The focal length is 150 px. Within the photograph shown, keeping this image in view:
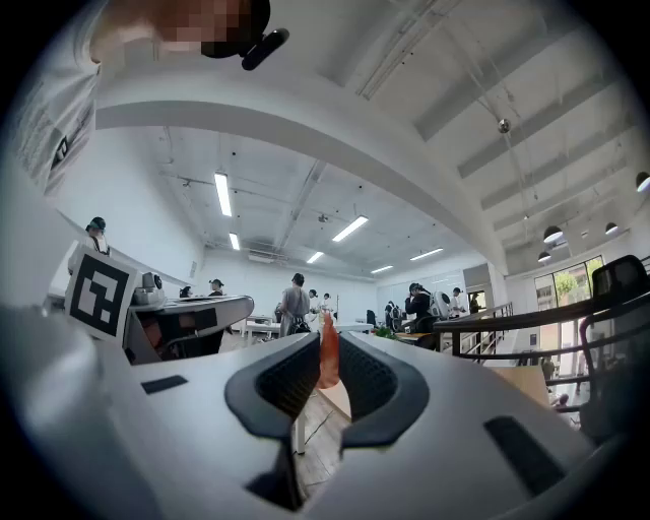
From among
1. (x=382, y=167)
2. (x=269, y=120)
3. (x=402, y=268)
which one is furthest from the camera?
(x=402, y=268)

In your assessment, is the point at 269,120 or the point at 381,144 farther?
the point at 381,144

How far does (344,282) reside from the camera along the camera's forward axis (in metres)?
7.255

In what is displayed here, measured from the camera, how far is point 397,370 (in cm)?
7.6

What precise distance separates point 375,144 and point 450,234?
5.423 meters

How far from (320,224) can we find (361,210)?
139.4 cm

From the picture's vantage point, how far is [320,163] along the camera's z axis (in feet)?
8.212

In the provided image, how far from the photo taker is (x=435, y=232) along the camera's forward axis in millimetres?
4659

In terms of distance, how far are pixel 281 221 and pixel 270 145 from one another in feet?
7.792

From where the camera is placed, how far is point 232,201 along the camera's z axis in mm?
3438

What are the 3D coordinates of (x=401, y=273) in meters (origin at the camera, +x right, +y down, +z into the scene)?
(3.455, 0.746, 6.595)

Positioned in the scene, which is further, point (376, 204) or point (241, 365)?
point (376, 204)

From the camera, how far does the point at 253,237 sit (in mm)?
5314

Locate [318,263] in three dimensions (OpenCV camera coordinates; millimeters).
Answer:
(-357, 274, 6860)

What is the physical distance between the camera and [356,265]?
23.830 ft

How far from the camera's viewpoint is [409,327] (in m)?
2.212

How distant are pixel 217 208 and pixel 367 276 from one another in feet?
22.115

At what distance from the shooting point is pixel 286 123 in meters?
0.792

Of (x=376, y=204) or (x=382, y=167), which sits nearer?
(x=382, y=167)

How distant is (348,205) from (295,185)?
4.812 feet

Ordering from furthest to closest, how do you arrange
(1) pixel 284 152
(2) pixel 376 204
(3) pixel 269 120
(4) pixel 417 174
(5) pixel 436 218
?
(2) pixel 376 204
(1) pixel 284 152
(5) pixel 436 218
(4) pixel 417 174
(3) pixel 269 120

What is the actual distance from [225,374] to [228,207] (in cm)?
345.9

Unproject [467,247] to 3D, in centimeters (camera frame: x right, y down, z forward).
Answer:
(493.4, -35.5, 422.7)
